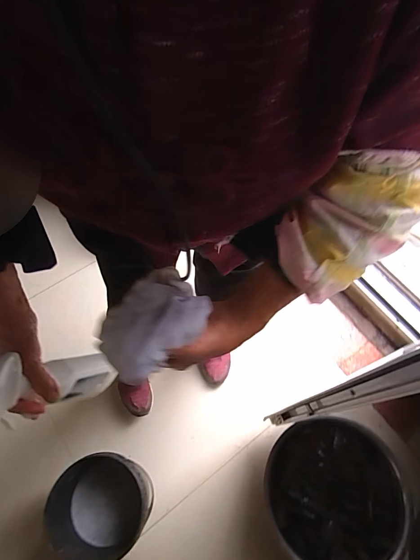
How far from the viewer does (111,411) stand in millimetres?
1064

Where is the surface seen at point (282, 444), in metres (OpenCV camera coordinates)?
(0.201, 0.454, 0.933)

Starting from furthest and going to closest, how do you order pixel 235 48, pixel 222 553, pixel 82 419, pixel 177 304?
pixel 82 419, pixel 222 553, pixel 177 304, pixel 235 48

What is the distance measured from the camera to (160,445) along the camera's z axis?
38.88 inches

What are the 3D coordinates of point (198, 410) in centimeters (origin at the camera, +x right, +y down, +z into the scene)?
(-3.4, 40.3, 104.1)

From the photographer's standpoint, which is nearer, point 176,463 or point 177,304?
point 177,304

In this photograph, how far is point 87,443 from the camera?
3.297 feet

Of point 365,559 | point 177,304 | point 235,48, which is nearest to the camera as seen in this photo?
point 235,48

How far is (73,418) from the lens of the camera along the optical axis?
1057 mm

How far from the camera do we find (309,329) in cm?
118.1

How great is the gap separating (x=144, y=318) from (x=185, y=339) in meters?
0.047

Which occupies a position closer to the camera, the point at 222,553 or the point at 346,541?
the point at 346,541

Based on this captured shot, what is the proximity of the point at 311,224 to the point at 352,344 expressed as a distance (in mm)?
962

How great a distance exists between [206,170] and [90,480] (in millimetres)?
1006

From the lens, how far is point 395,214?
26.4 centimetres

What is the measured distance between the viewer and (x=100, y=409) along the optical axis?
3.506ft

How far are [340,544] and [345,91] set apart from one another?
1.022 metres

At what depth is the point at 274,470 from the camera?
90.4cm

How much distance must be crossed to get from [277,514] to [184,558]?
0.290m

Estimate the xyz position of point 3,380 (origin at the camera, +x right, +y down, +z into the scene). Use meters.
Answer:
(-0.218, 0.106, 0.357)

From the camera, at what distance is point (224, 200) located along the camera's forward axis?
0.753 feet

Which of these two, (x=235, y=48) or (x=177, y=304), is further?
(x=177, y=304)

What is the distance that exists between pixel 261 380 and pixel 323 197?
89.4cm
